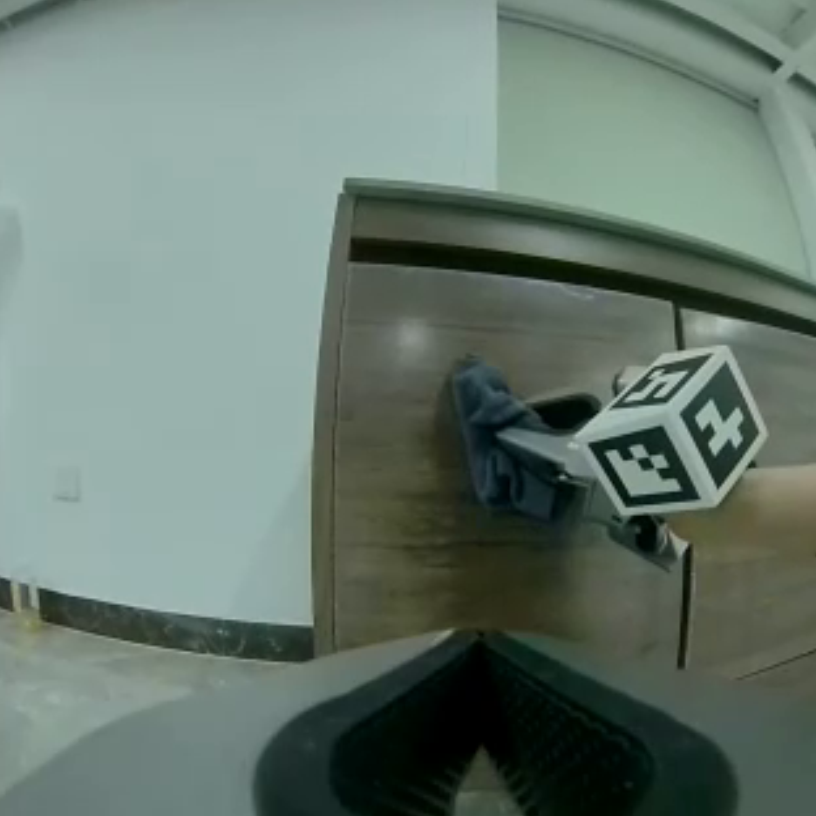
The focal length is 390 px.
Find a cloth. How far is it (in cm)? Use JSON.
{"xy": [521, 485], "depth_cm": 33.6}
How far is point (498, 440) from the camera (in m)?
0.339
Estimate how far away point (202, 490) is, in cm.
76.9
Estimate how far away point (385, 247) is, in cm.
36.2
